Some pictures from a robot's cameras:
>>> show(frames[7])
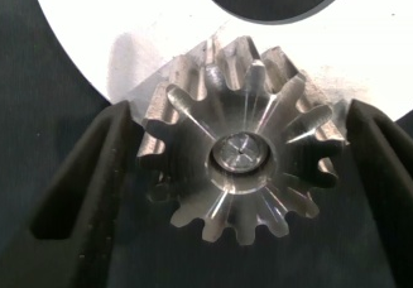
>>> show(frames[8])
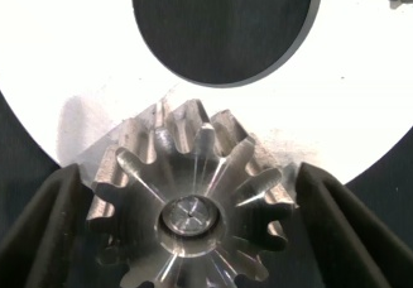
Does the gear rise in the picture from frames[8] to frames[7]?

yes

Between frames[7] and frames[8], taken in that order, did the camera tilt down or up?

up

